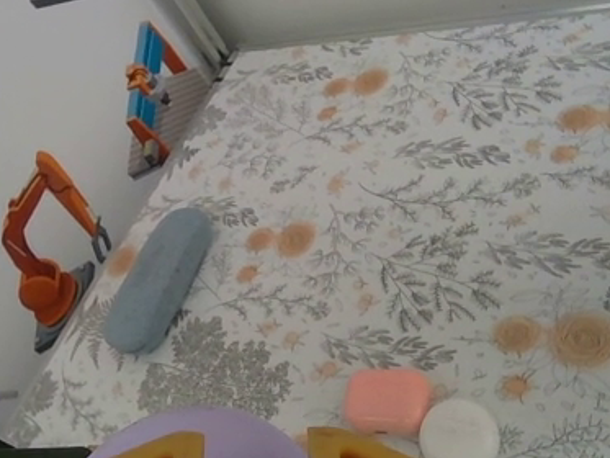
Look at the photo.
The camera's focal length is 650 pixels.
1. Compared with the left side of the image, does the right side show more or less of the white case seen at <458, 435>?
more
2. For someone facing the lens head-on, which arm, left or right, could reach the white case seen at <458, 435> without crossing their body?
left
